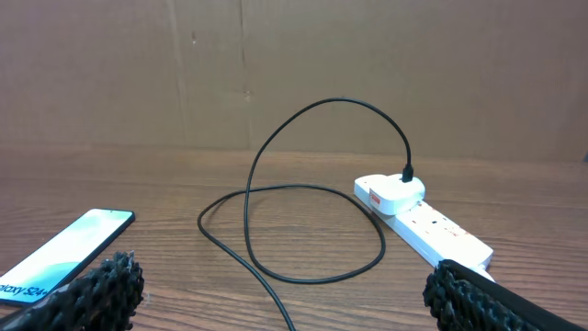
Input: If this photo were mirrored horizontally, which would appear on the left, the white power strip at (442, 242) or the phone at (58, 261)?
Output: The white power strip
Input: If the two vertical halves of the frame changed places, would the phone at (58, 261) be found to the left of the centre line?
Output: No
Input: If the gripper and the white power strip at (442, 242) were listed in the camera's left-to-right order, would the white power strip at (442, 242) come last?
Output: Yes
